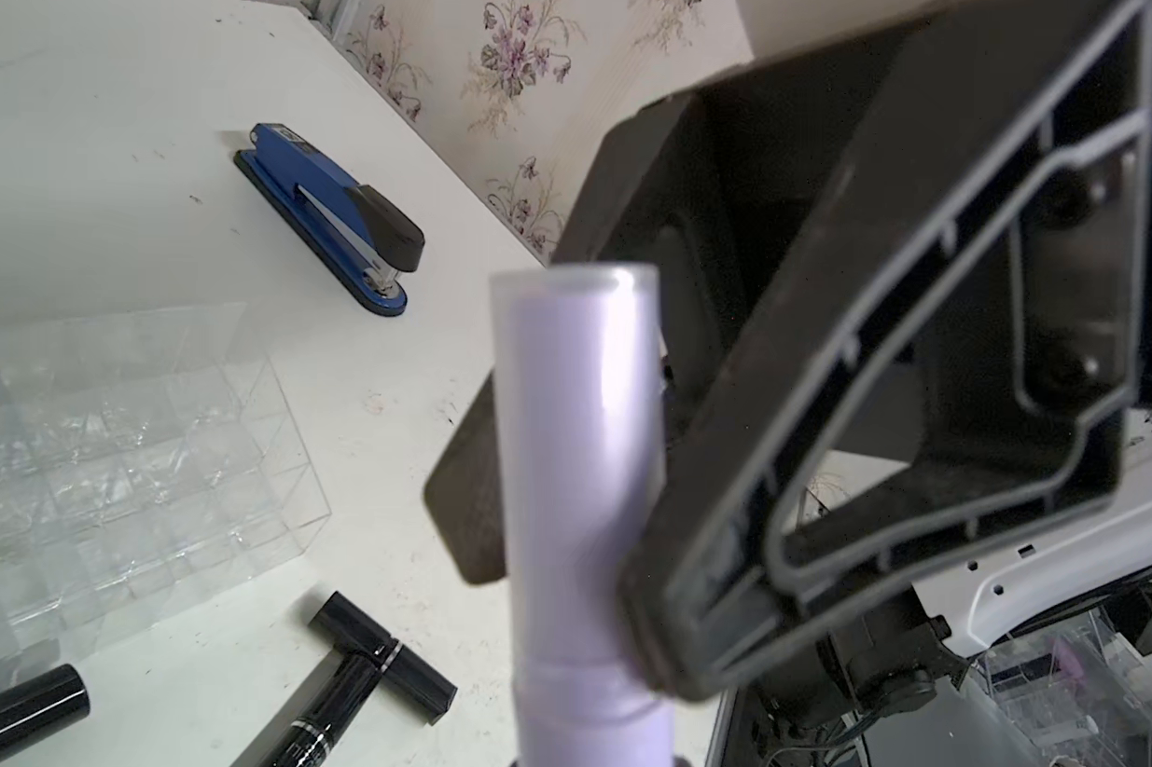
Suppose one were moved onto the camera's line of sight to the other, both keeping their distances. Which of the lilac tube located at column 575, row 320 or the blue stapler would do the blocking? the lilac tube
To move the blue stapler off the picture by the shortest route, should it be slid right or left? left
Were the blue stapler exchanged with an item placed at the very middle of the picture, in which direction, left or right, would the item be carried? left
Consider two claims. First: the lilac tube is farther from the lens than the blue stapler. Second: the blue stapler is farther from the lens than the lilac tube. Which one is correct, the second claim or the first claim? the second claim
